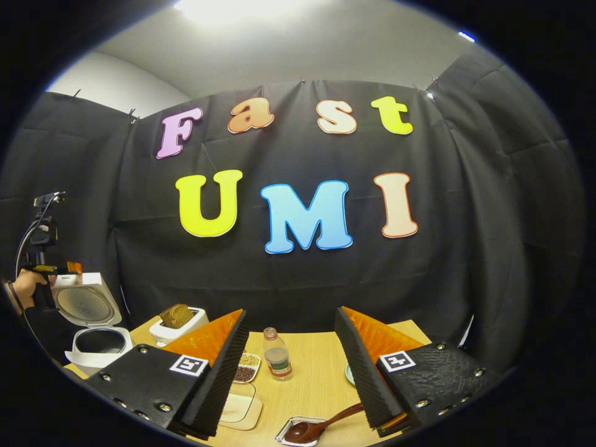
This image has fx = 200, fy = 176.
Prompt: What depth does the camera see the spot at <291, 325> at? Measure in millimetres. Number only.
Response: 731

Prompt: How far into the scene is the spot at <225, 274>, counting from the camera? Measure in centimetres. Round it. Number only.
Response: 76

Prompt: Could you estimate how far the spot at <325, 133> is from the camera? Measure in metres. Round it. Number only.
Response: 0.79

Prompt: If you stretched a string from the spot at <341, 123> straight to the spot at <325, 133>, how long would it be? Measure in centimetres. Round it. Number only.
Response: 10

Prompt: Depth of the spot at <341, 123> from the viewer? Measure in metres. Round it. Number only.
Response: 0.79

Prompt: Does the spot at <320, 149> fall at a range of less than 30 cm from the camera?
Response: no

